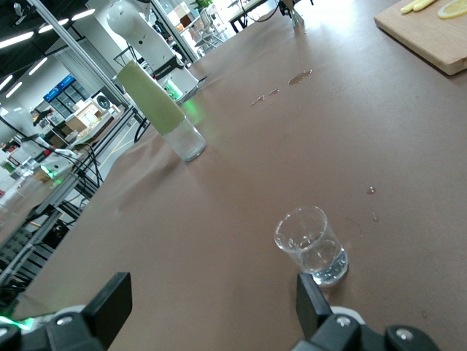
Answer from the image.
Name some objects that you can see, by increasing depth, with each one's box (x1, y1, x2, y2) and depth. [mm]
- wooden cutting board: [374, 0, 467, 75]; 391 mm
- clear drinking glass: [161, 116, 207, 161]; 628 mm
- clear drinking glass: [291, 10, 304, 28]; 972 mm

